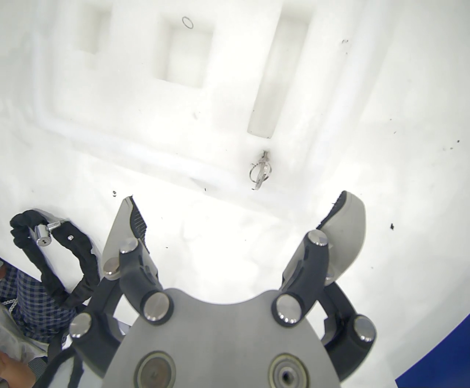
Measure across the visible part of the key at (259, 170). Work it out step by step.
Real size: about 1.9 cm
Edges: (252, 164), (268, 177)
Size in the image = sqrt((268 - 252)^2 + (177 - 164)^2) = 21 px
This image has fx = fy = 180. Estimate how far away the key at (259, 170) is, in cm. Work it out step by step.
Distance from the camera = focal length * real size / size in the image = 180 * 1.9 / 21 = 16.3 cm
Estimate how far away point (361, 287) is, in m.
0.214
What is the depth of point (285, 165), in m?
0.155
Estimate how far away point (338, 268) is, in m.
0.077
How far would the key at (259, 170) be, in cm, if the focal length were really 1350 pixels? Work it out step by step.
Distance from the camera = focal length * real size / size in the image = 1350 * 1.9 / 21 = 122.1 cm
